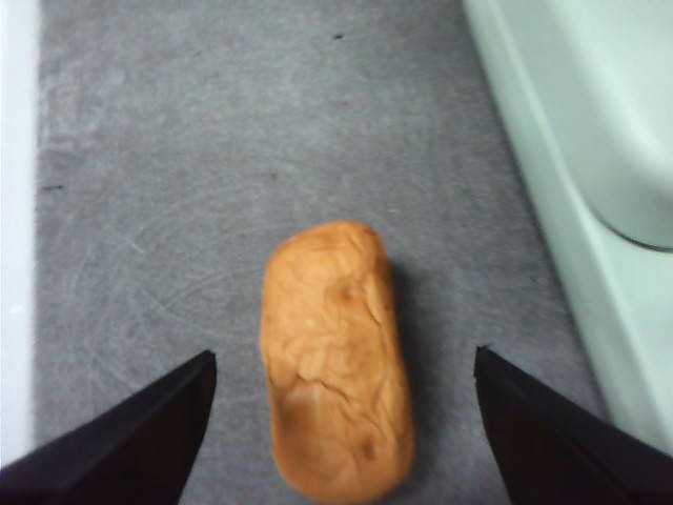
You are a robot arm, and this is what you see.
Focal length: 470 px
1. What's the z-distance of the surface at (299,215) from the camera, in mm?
216mm.
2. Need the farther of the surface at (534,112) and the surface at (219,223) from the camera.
The surface at (219,223).
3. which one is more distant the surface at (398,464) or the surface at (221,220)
The surface at (221,220).
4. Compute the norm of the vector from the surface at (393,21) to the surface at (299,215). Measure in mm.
124mm.
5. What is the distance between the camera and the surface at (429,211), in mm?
217mm.
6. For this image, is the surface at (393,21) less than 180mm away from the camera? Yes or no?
No.
